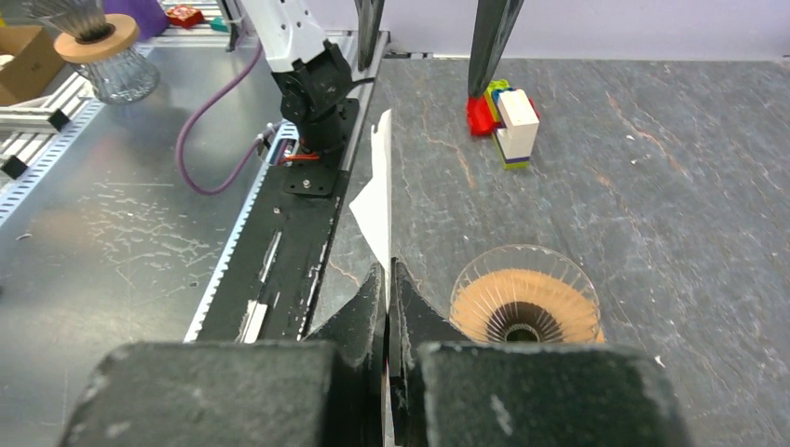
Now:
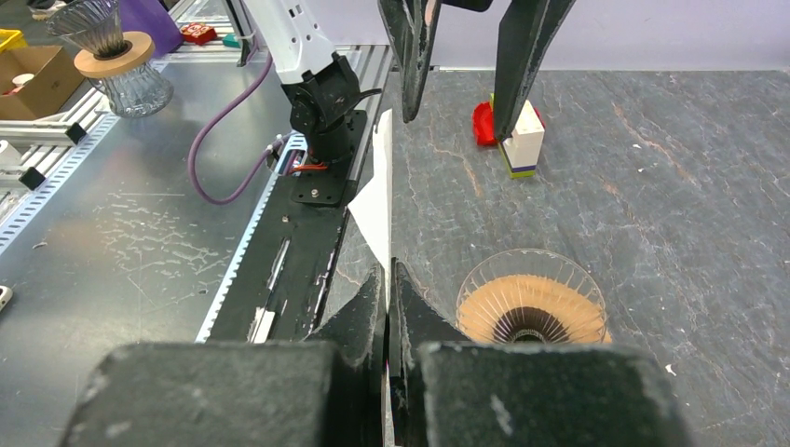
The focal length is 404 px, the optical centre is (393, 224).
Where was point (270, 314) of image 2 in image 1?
[262, 307]
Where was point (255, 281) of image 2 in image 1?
[247, 274]
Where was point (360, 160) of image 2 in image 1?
[352, 150]
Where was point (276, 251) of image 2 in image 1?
[267, 243]
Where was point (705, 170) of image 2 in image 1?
[697, 162]
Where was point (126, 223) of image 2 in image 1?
[113, 214]
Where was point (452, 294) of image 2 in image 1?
[445, 287]
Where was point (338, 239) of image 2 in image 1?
[331, 231]
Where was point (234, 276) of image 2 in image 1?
[225, 268]
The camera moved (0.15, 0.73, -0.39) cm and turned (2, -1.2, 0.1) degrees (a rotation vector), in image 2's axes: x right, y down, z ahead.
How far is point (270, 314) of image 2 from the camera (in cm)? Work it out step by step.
In image 1: (262, 307)
Lens distortion: small
With the camera's turn undone = (262, 307) rotated by (-2, 1.2, -0.1) degrees = (270, 321)
Parallax in y = 321 - 314 = 7 px, too small to triangulate
Depth by eye: about 45.2 cm
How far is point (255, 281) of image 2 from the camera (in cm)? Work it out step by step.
In image 1: (247, 274)
Lens distortion: small
With the camera's turn undone = (247, 274) rotated by (-2, 1.2, -0.1) degrees = (256, 288)
Parallax in y = 288 - 281 = 7 px, too small to triangulate
Depth by eye: about 48.0 cm
